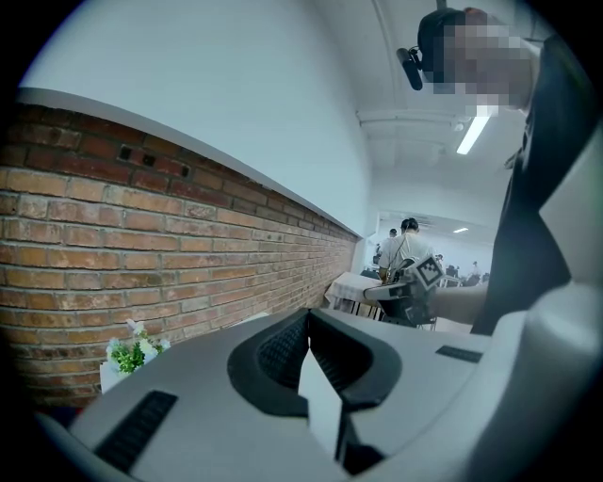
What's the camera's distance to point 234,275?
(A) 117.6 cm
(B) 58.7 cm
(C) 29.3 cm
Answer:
(B) 58.7 cm
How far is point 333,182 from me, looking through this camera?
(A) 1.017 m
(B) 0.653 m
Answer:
(A) 1.017 m
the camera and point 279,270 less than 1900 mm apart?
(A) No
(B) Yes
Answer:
(B) Yes
